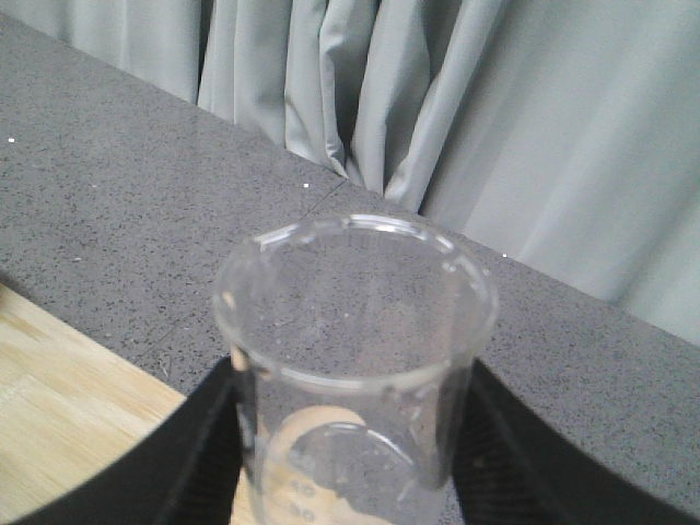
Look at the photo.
depth from camera for pixel (578, 433)
I need it in centimetres. Leave out the unit.
Answer: 38.4
camera to pixel (19, 153) distance pls
I need it in centimetres. Leave out the unit.
Answer: 46.7
How far is pixel (15, 350) from where the picture was taken? I need it in centimetres. Leave out the unit.
Answer: 29.8
Tell which is farther away: pixel (446, 163) or pixel (139, 417).
Answer: pixel (446, 163)
Which of the two, pixel (505, 228) or pixel (469, 337), is further from the camera?
Answer: pixel (505, 228)
